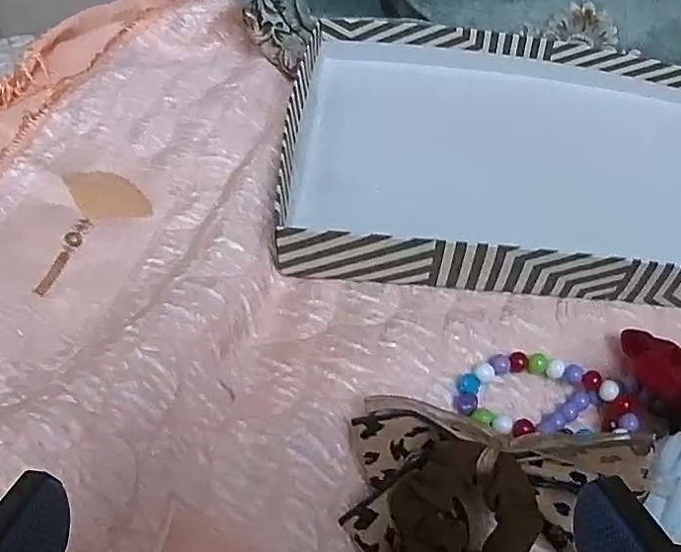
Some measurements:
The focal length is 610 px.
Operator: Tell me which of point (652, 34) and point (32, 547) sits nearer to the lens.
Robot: point (32, 547)
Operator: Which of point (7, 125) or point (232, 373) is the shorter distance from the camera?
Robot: point (232, 373)
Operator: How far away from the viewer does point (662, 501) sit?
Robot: 7.5 inches
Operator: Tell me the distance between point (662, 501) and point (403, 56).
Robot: 14.5 inches
